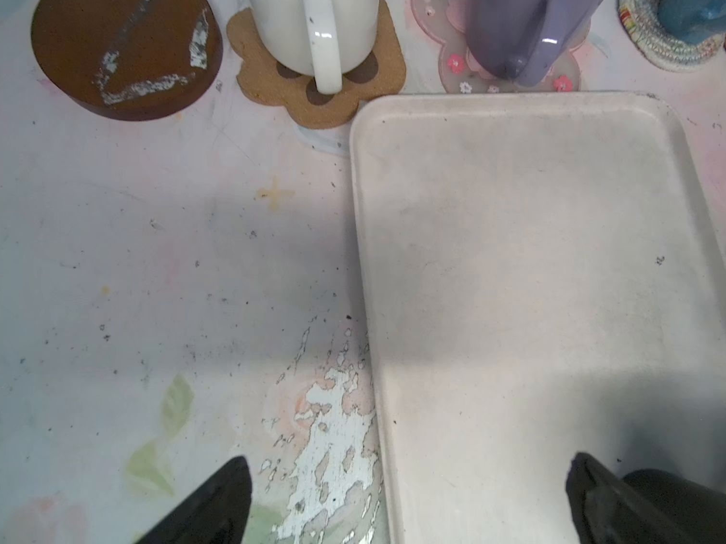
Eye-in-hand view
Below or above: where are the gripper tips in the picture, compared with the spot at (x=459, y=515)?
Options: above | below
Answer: above
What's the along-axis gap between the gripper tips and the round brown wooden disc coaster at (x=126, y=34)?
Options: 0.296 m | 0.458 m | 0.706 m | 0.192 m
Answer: 0.192 m
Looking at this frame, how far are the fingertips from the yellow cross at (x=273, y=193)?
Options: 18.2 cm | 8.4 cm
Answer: 18.2 cm
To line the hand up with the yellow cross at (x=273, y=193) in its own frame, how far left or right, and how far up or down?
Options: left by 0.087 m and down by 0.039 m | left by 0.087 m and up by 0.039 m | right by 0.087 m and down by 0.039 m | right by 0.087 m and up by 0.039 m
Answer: left by 0.087 m and up by 0.039 m
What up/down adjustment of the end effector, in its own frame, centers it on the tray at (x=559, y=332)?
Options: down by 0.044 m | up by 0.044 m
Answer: down by 0.044 m
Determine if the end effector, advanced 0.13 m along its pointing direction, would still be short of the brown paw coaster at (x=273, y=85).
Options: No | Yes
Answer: Yes
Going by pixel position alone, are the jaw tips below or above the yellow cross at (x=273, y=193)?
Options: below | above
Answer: below
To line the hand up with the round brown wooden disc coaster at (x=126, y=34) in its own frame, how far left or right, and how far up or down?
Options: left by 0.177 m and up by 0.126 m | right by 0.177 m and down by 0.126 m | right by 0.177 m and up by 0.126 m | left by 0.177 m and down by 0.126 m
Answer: left by 0.177 m and up by 0.126 m
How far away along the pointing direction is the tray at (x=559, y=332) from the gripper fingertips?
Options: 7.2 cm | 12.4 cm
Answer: 12.4 cm
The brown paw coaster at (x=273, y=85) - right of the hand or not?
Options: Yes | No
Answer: No
